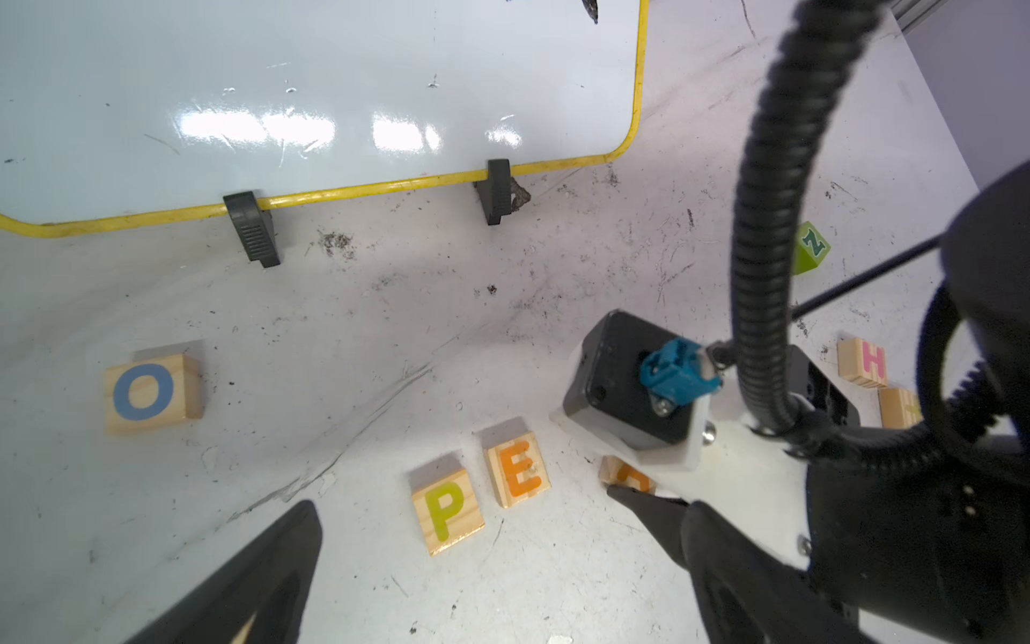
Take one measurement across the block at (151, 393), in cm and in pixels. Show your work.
Real size: about 3.0 cm
Edges: (145, 361), (158, 427)
Apparent size = sqrt((158 - 145)^2 + (427 - 361)^2) = 67 px
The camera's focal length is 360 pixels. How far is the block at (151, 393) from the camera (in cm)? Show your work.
Distance from the camera = focal length * real size / apparent size = 360 * 3.0 / 67 = 16.1 cm
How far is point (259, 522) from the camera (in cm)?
17.6
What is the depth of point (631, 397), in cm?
10.6
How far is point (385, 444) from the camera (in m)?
0.20
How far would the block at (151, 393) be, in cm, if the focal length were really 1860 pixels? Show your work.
Distance from the camera = focal length * real size / apparent size = 1860 * 3.0 / 67 = 83.3 cm
